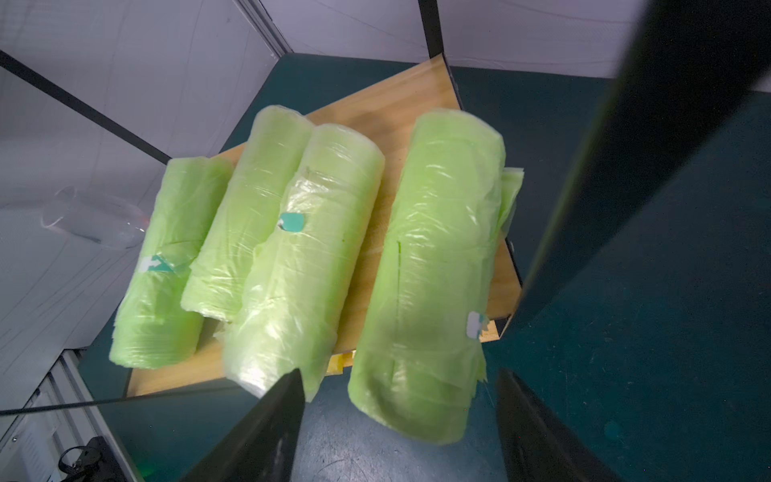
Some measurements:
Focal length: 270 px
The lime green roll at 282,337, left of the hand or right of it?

left

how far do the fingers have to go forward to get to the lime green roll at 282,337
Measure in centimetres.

3.3

